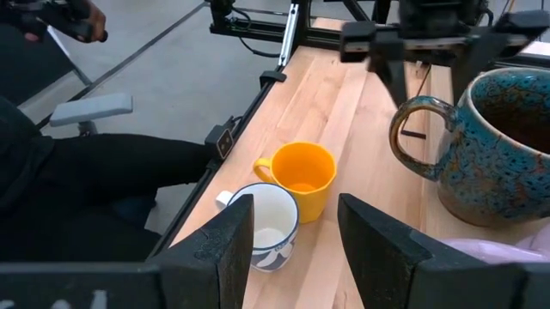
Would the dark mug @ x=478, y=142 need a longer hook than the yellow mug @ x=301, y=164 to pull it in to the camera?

no

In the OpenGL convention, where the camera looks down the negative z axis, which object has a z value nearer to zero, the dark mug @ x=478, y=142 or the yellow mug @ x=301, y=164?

the dark mug

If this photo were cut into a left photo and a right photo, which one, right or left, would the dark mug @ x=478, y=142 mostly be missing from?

left

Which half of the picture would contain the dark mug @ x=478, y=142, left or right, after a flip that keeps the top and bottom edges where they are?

left

